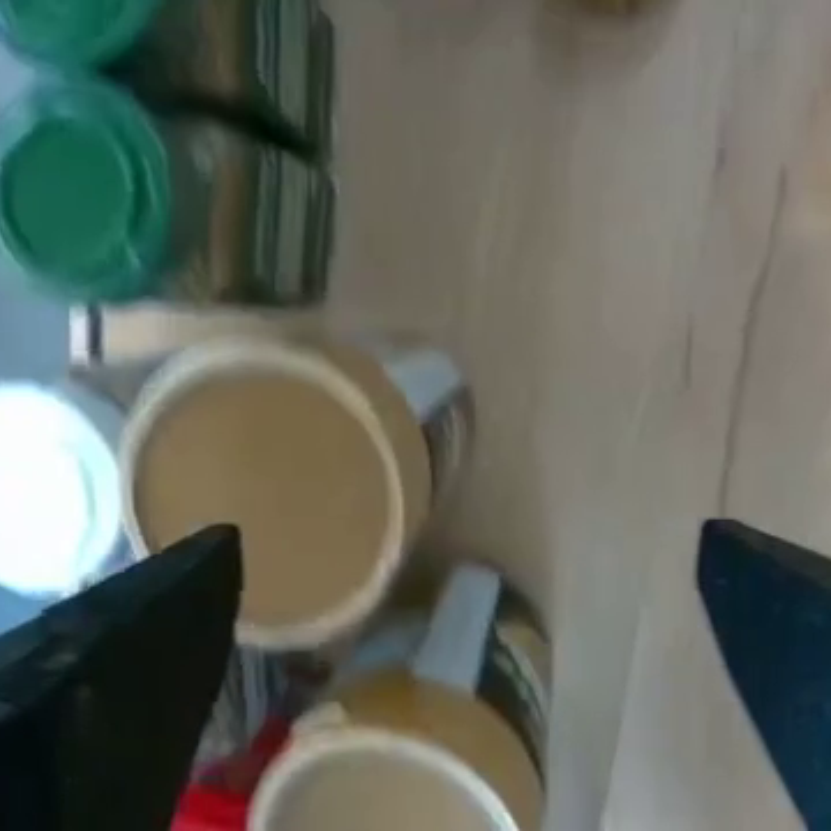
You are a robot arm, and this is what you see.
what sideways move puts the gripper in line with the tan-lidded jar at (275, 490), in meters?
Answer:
0.034 meters to the left.
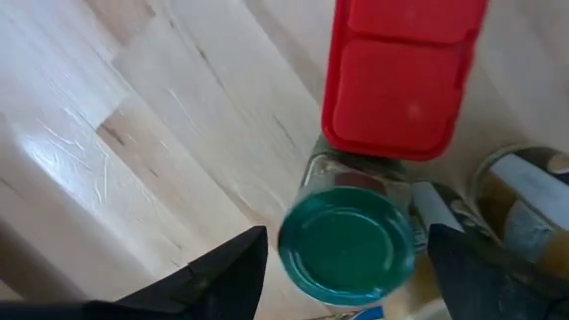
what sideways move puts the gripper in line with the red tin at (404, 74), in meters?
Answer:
0.018 meters to the right.
